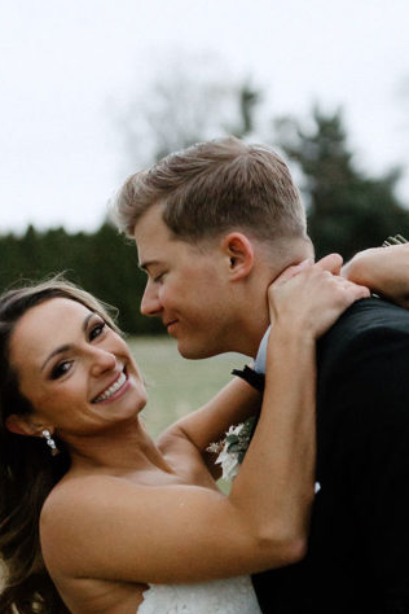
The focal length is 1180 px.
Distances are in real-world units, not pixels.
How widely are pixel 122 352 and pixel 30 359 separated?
0.74ft

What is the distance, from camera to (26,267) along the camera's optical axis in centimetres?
3960

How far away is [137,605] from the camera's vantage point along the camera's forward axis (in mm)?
2553

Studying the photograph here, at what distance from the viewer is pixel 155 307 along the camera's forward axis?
2614mm

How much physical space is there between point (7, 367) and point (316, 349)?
87 cm

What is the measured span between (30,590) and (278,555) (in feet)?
3.46

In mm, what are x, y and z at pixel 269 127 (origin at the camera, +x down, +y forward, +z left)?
(-6926, 46955, -2563)

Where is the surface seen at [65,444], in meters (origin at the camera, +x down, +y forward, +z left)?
(0.34, 2.95, 0.35)

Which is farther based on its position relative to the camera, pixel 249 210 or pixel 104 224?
pixel 104 224

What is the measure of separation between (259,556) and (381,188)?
42253mm

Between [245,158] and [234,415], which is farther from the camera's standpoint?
[234,415]

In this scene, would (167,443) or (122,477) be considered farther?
(167,443)

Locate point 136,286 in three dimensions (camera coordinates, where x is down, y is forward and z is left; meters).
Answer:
(-0.63, 38.68, 2.18)

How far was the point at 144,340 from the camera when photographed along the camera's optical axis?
126 feet

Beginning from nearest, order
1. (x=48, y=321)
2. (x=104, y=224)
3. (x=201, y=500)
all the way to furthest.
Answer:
(x=201, y=500) < (x=48, y=321) < (x=104, y=224)

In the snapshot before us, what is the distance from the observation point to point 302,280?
2.36 meters

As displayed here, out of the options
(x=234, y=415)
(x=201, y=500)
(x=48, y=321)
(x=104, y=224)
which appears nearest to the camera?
(x=201, y=500)

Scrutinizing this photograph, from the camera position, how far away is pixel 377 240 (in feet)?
138

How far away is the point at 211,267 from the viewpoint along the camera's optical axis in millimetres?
2481

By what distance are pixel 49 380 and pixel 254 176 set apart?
70 cm

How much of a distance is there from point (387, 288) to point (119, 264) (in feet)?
117

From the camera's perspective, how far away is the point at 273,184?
2476mm

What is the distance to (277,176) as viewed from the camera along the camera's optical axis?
250 centimetres
